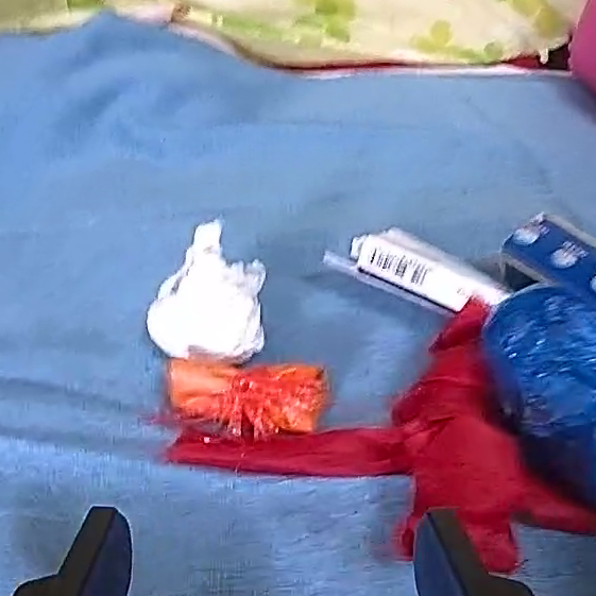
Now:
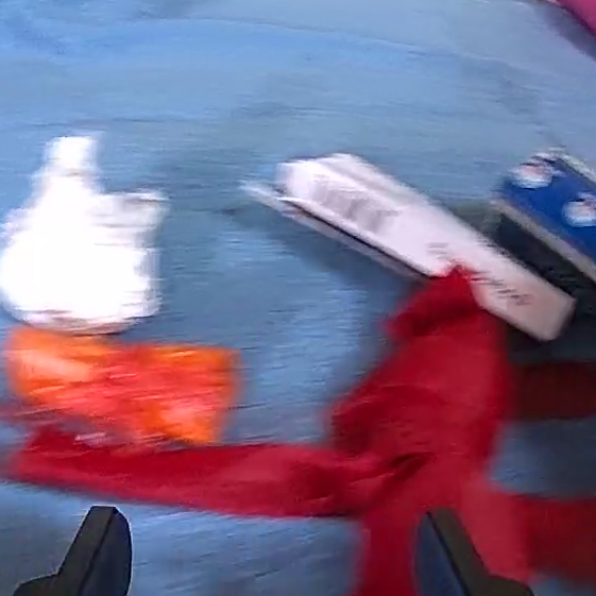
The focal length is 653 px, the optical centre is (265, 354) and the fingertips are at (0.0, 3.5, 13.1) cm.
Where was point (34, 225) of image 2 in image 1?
[184, 288]
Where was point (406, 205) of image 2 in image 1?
[439, 263]
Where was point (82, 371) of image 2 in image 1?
[219, 385]
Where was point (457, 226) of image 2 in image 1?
[477, 275]
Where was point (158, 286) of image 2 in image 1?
[262, 329]
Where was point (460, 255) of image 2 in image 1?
[479, 295]
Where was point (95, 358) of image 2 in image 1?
[227, 376]
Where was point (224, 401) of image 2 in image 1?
[319, 402]
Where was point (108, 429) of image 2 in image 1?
[237, 425]
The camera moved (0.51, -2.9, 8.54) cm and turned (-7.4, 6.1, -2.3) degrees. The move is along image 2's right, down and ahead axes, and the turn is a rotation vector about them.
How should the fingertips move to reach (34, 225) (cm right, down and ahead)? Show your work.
In image 1: (184, 288)
Lens distortion: too large to triangulate
Depth by eye: about 18.2 cm
Right of the camera: about -6.8 cm
Down from the camera: about -3.8 cm
Offset = (right, down, depth) - fingertips = (-6.8, -3.8, 18.2) - (0.0, 3.5, 13.1) = (-6.8, -7.3, 5.1) cm
Between the fingers? no
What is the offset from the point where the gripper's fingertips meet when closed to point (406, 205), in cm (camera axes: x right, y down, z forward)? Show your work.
In image 1: (439, 263)
Lens distortion: too large to triangulate
Depth by eye: about 21.7 cm
Right of the camera: about 4.9 cm
Down from the camera: about -5.1 cm
Offset = (right, down, depth) - fingertips = (4.9, -5.1, 21.7) - (0.0, 3.5, 13.1) = (4.9, -8.6, 8.6) cm
Between the fingers? no
